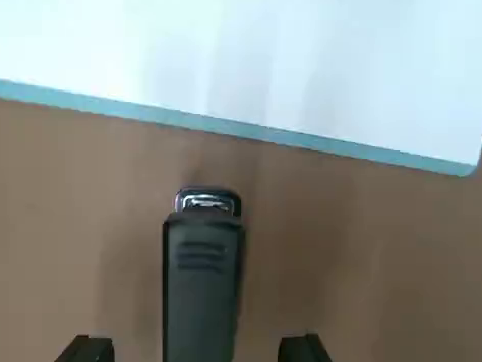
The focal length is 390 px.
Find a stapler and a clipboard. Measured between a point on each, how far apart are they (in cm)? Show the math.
Stapler: pixel (202, 318), depth ≈ 18.2 cm
Clipboard: pixel (241, 63), depth ≈ 22.3 cm
Offset across the image ≈ 13.6 cm
Depth offset = 22.3 − 18.2 = 4.1 cm
Straight-line distance = √(offset across the image² + depth offset²) = √(13.6² + 4.1²) = 14.2 cm
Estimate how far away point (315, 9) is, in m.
0.220
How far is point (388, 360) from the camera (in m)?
0.254
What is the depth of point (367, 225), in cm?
24.0
